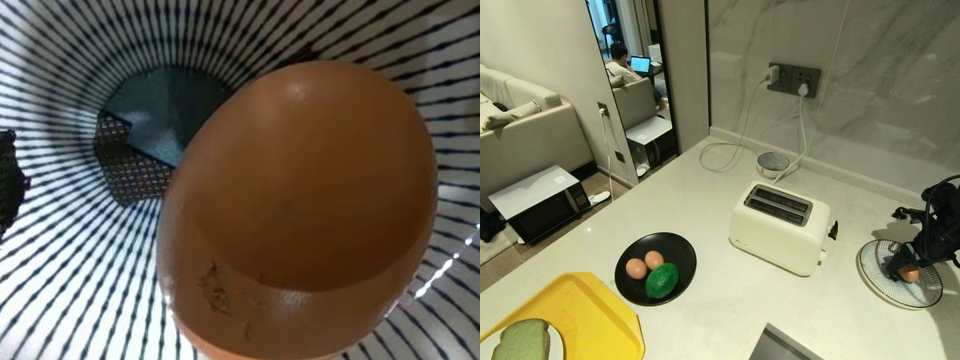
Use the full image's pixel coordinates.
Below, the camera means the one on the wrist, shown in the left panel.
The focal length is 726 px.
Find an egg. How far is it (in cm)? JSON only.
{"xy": [296, 214], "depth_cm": 10.3}
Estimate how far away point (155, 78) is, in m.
0.14
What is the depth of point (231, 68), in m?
0.14
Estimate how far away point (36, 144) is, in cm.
14.8
